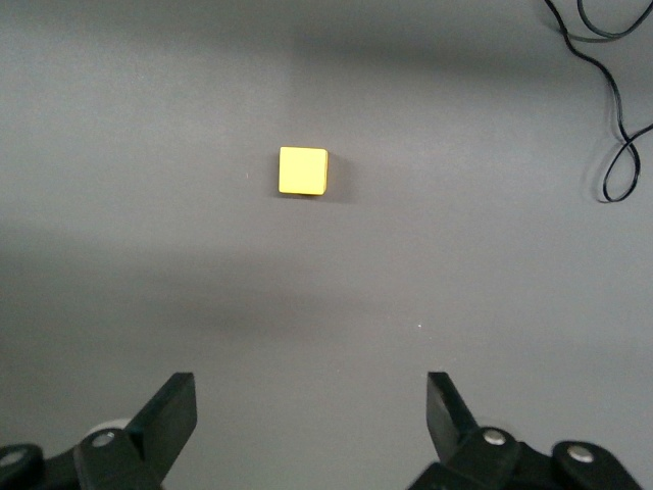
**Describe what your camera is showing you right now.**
I see a plain grey surface with a small yellow block resting on it, above the middle of the view. A thin black cable curls in from the top right corner. My two dark gripper fingers reach in from the bottom edge.

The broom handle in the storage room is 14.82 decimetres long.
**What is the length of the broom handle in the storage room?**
The broom handle in the storage room is 14.82 decimetres long.

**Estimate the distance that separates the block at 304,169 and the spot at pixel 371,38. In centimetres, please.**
I'd say 17.3 cm.

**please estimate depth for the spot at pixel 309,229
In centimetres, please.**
49.7 cm.

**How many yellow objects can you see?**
I can see one yellow object.

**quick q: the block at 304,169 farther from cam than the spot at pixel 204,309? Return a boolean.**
False

